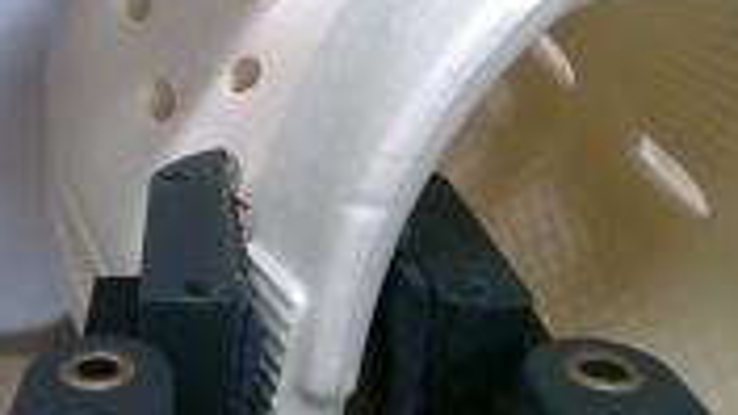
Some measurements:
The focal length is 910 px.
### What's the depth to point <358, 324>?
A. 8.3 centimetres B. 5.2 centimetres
A

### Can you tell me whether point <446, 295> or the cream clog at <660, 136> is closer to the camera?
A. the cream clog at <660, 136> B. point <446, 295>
B

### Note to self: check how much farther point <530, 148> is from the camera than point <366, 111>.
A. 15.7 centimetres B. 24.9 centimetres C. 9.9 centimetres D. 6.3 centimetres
C

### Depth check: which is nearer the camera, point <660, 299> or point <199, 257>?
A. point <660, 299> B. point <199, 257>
B

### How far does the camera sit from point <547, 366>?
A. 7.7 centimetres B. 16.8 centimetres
A

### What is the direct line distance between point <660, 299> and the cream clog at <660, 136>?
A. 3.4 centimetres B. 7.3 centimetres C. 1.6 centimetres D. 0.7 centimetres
A

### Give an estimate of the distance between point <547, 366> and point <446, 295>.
1.0 centimetres.

